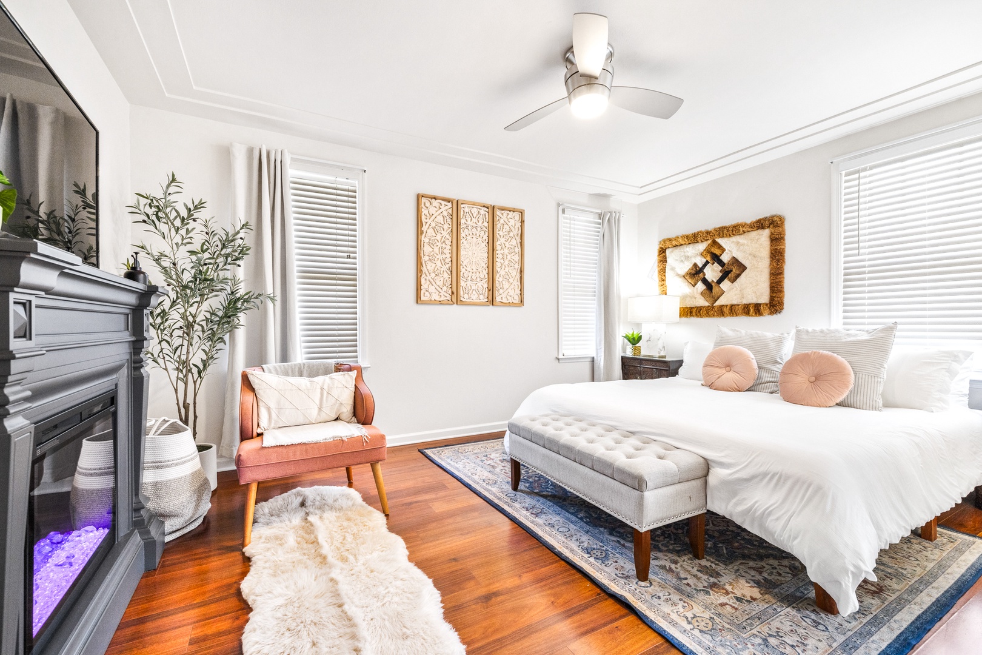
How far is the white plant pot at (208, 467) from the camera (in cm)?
283.0
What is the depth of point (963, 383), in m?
2.689
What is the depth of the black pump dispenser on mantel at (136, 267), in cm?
196.3
